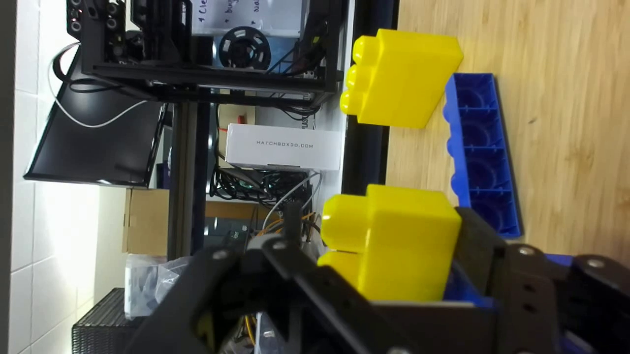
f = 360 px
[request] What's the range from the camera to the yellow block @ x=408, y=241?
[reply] The yellow block @ x=408, y=241 appears at a camera distance of 6.0 inches.
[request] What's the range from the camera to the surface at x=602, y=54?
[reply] The surface at x=602, y=54 appears at a camera distance of 7.7 inches.
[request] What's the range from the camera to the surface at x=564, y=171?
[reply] The surface at x=564, y=171 appears at a camera distance of 8.5 inches.
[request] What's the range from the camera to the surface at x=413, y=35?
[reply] The surface at x=413, y=35 appears at a camera distance of 13.7 inches.
